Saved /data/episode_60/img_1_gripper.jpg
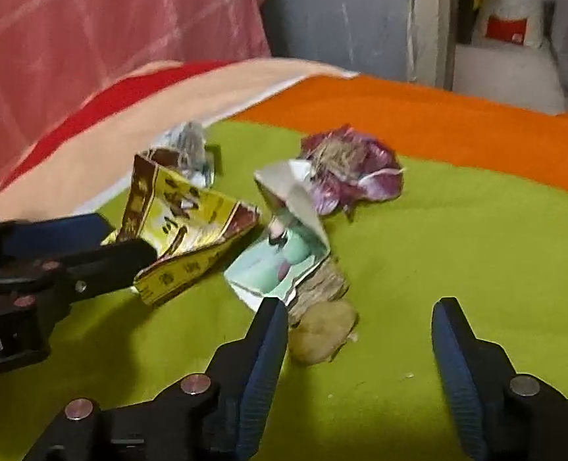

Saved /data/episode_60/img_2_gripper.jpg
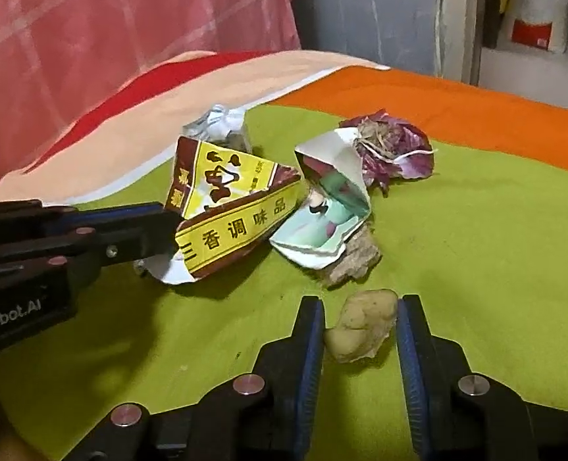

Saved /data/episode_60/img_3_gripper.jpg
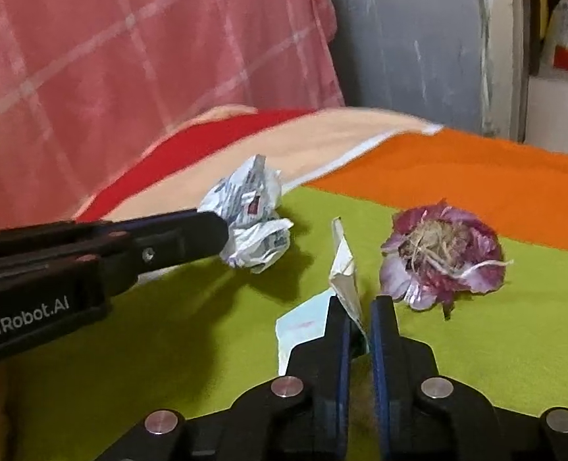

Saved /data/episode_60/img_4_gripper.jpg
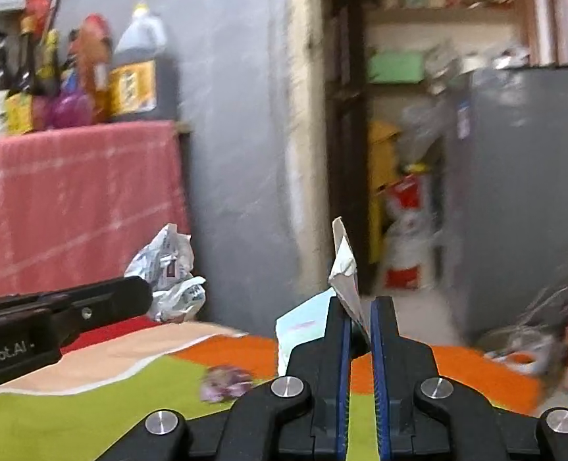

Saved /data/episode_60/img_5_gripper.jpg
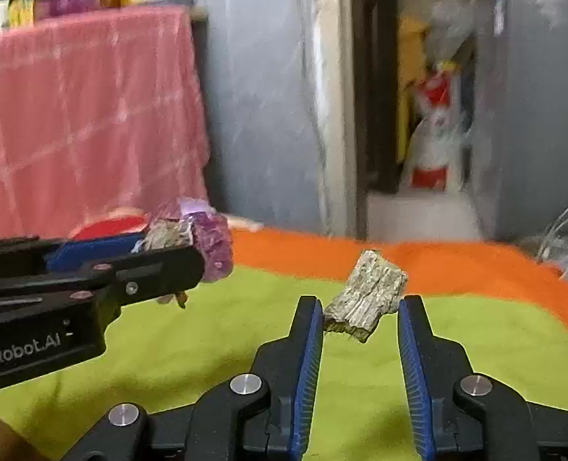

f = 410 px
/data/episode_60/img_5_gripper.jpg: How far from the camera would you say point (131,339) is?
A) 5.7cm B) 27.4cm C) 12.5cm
B
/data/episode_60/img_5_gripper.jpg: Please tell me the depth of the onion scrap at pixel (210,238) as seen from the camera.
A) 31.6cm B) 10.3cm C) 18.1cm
C
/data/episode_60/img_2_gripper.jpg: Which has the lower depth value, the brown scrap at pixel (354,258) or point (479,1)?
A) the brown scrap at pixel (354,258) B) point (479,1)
A
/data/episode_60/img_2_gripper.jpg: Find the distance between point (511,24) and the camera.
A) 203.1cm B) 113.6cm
B
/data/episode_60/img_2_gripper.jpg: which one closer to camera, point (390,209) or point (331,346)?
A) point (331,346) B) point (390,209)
A
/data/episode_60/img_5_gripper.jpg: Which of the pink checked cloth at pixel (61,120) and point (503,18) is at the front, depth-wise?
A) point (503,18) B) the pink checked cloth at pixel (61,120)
B
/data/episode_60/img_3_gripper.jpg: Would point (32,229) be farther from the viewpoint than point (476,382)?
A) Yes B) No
A
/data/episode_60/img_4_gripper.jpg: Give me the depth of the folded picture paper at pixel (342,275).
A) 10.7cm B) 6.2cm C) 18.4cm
A
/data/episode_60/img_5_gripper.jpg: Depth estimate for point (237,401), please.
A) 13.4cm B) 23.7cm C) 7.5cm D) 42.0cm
C
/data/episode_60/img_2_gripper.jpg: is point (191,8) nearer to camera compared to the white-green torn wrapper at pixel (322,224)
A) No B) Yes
A
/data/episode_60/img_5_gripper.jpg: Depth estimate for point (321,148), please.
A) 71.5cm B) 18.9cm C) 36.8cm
A
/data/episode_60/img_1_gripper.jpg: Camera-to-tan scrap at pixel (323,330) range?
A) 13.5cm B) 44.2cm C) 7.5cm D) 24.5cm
A
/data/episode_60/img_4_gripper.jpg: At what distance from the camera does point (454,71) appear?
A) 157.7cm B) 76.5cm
A
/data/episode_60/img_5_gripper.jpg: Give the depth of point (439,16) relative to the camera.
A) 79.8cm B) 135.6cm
B
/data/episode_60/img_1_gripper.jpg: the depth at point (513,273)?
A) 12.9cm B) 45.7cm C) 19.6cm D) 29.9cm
A
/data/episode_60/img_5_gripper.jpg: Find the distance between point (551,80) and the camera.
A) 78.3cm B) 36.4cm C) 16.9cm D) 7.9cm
A
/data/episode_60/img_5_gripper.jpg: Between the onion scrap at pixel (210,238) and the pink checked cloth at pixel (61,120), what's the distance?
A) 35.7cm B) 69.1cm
A
